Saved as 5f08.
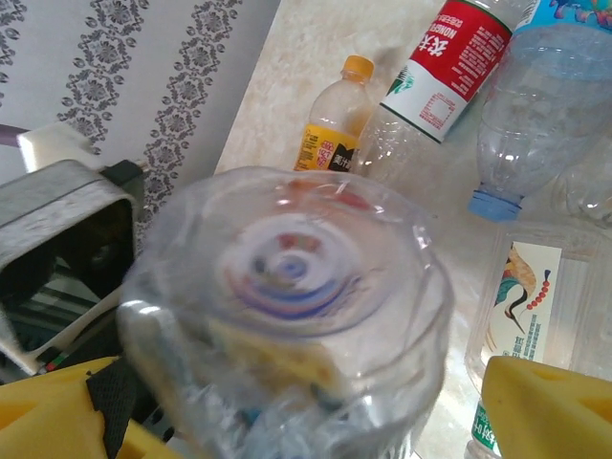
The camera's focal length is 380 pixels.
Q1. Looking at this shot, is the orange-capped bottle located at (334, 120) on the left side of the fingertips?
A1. No.

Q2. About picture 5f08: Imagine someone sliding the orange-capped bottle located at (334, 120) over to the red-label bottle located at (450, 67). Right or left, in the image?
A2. Right.

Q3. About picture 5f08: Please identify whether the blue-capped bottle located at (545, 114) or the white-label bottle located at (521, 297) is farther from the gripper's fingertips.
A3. The blue-capped bottle.

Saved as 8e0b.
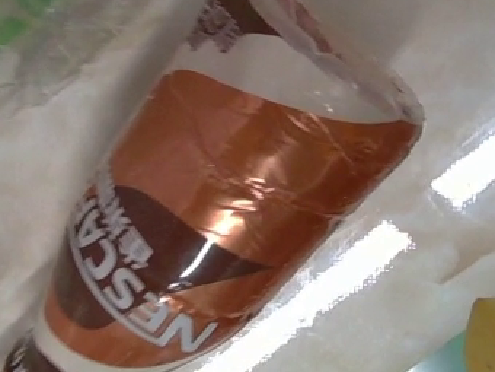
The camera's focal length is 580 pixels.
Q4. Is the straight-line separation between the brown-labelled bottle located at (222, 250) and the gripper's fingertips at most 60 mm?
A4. Yes.

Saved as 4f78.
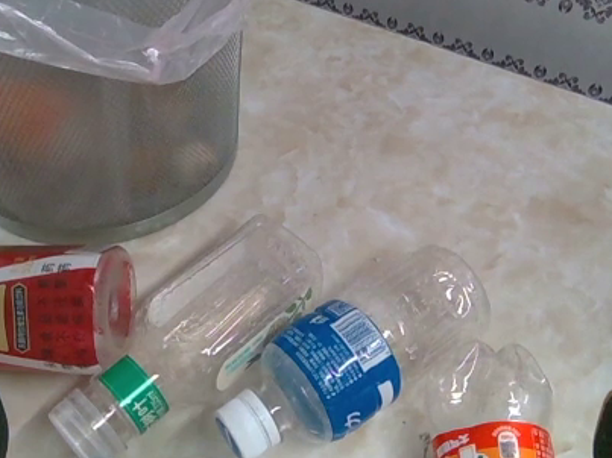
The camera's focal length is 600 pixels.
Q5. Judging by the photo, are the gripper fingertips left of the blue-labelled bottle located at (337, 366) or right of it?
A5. Left.

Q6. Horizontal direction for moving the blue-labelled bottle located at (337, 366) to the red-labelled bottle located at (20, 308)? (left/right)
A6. Left.

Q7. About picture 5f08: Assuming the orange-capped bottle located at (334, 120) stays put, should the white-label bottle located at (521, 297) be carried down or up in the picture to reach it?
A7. Up.

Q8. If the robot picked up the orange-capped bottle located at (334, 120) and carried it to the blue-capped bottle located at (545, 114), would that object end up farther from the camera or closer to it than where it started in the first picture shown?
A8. Closer.

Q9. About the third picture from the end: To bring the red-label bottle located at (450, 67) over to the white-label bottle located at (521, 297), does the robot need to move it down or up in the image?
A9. Down.

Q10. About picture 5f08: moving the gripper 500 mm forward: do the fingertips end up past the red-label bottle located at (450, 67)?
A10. Yes.

